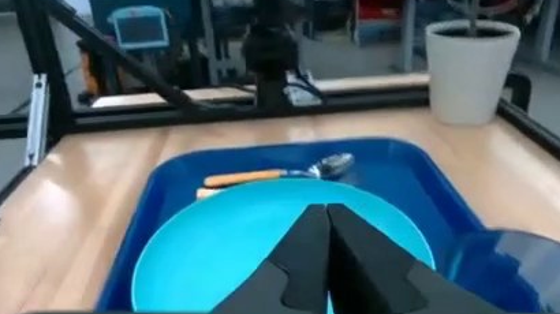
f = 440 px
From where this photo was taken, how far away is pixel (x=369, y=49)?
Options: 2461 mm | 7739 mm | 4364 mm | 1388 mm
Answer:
4364 mm
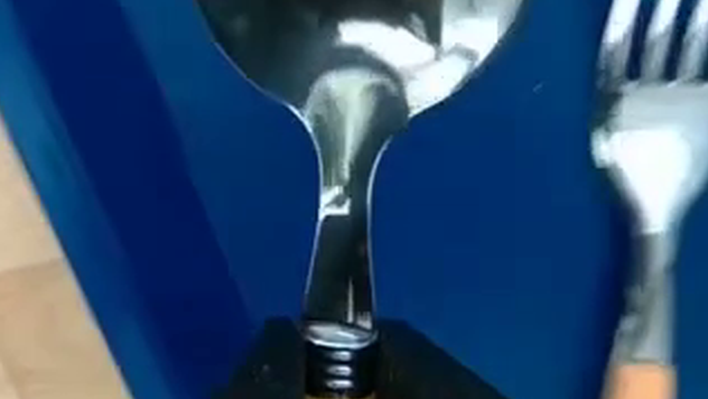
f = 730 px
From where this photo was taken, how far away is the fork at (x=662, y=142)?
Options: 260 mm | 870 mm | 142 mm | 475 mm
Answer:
142 mm
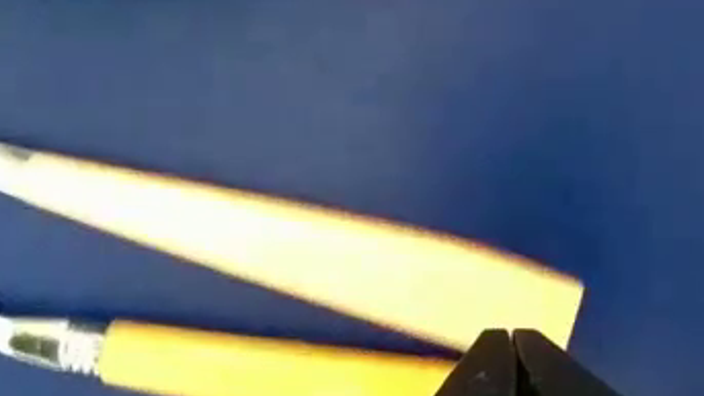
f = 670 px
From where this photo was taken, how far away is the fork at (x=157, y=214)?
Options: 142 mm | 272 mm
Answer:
142 mm
